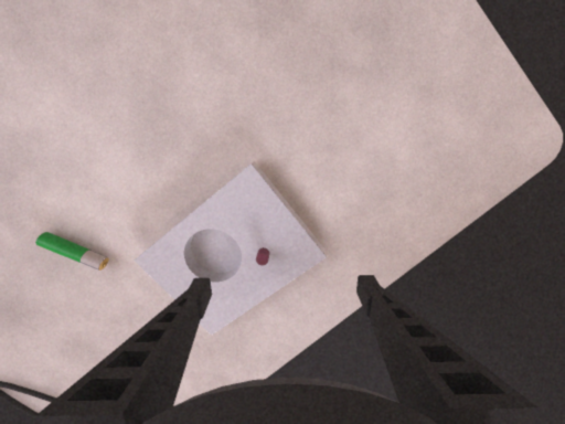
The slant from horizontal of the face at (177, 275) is 0 degrees.
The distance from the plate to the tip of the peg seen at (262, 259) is 1 cm.
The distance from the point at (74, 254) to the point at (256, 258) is 13 cm.
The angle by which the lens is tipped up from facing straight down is 16 degrees.
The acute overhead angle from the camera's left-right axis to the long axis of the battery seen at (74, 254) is 26 degrees.
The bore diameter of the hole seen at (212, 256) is 4 cm.
